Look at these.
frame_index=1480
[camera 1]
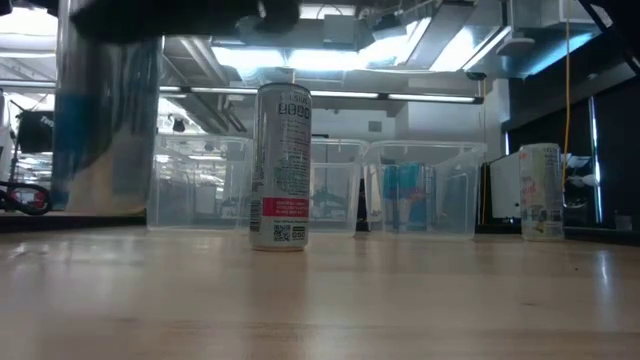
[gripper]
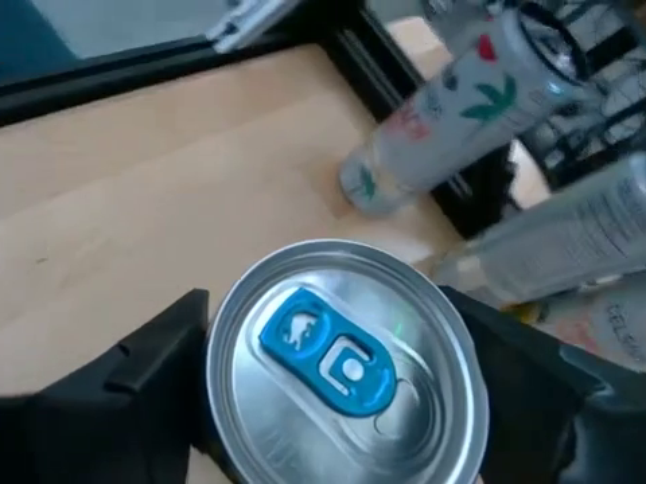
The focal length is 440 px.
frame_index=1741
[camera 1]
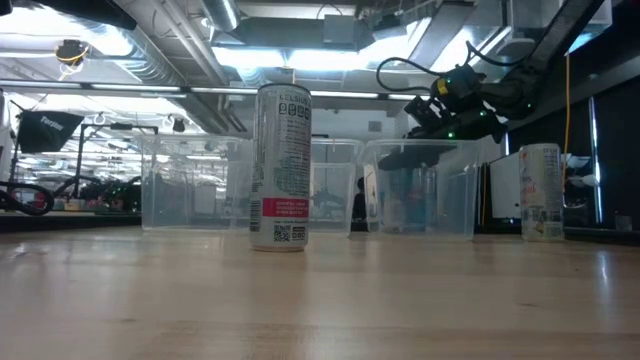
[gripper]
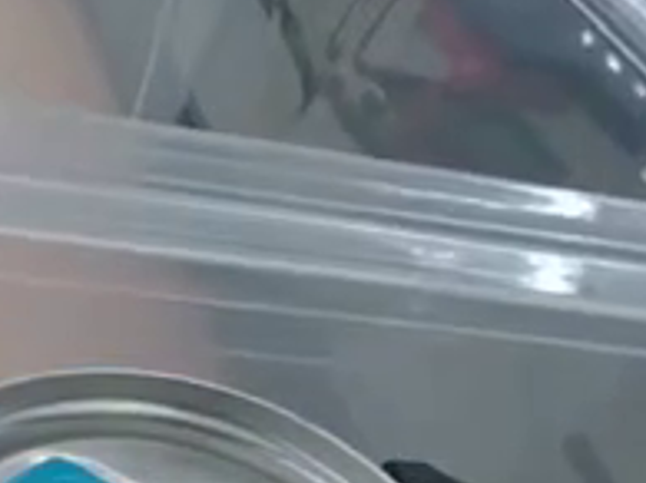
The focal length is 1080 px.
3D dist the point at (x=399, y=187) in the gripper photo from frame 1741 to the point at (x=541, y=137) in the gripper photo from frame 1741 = 107 millimetres
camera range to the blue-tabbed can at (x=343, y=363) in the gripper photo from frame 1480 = 84 millimetres
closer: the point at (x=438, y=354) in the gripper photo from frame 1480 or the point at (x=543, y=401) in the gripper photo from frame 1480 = the point at (x=543, y=401) in the gripper photo from frame 1480
